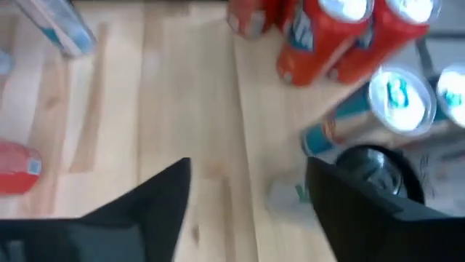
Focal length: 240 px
Looking at the image, how far left or right of the fingertips is the red canned beverage at column 19, row 159? 9.7 in left.
Looking at the image, how far left or right of the fingertips is the white-and-silver canned beverage at column 52, row 14? 8.7 in left.
Looking at the image, how far left or right of the fingertips is the red cola can at column 331, row 22? 3.2 in right.
In the direction the gripper is pointing, how far off is the red cola can at column 331, row 22? 5.3 in.
From the tips of the fingers, how far forward along the approach axis is the white-and-silver canned beverage at column 52, row 14? 8.2 in.
In camera terms, does the TCP go up or down to point at the white-and-silver canned beverage at column 52, row 14? Up.
